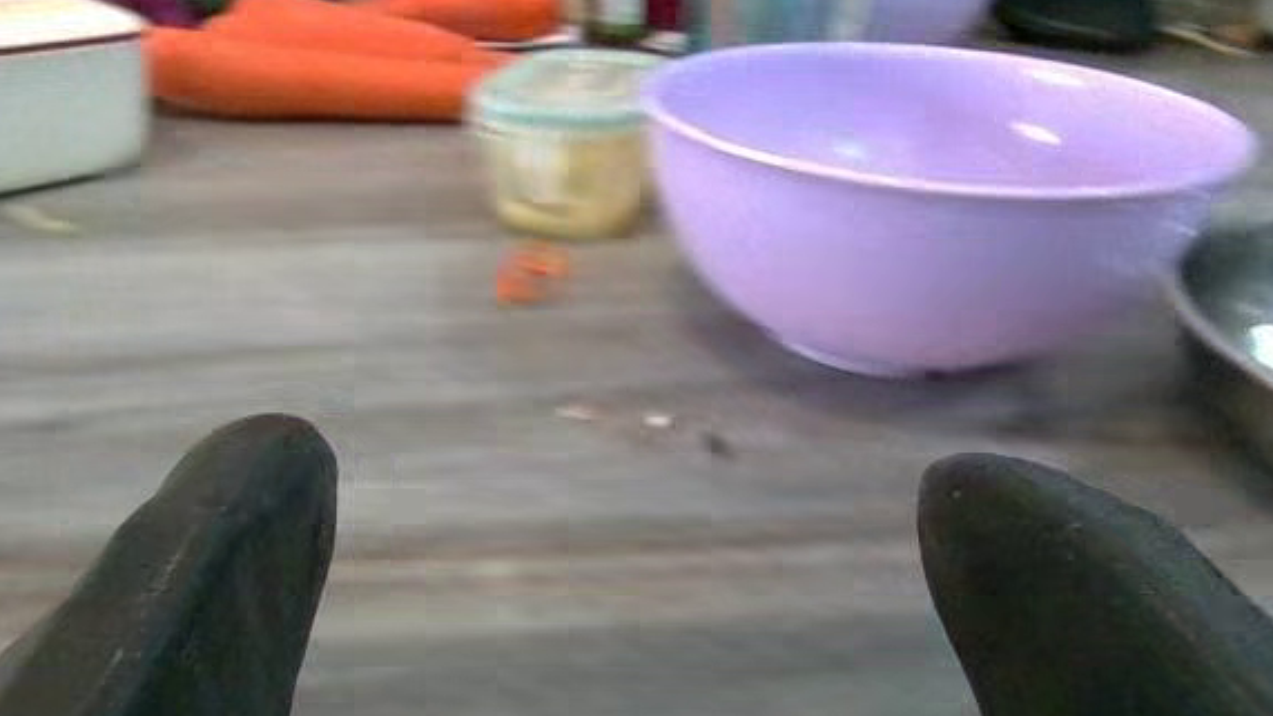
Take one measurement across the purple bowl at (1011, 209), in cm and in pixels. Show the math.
True span ≈ 12.0 cm
Opposite edges: (665, 209), (1209, 209)
Apparent span = 1209 - 665 = 544 px
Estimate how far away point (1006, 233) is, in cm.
18.0
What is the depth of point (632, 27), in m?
0.588
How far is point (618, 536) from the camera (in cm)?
19.0
